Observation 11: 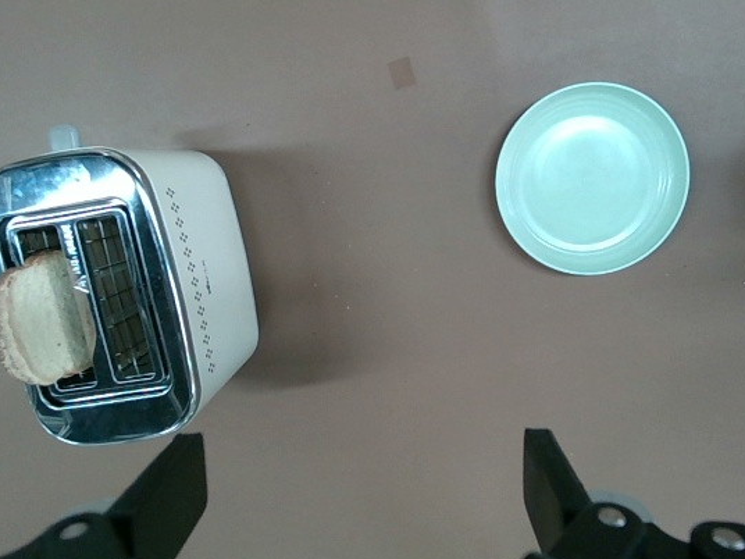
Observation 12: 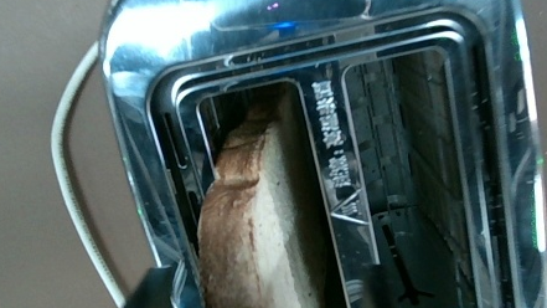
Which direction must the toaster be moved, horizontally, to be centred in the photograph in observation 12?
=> left
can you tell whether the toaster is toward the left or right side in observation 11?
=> left
